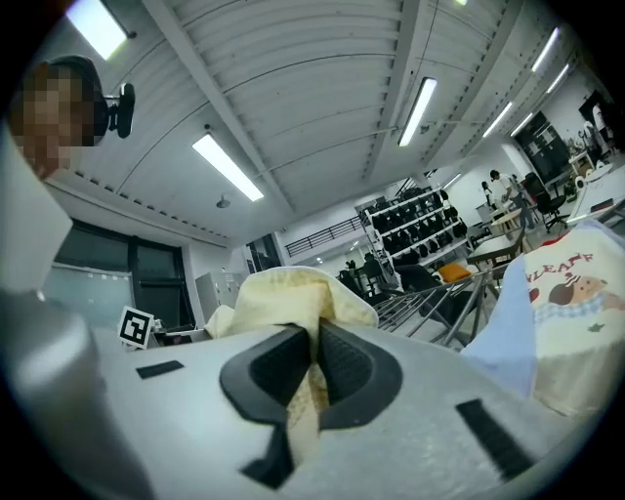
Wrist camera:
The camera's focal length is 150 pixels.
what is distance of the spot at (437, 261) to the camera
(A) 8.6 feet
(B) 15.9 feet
A
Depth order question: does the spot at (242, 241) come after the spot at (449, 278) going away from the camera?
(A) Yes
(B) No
A
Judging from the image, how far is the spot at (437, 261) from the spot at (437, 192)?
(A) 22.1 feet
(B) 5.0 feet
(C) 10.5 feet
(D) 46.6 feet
B
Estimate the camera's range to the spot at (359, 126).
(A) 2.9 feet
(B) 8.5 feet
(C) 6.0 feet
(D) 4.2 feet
C
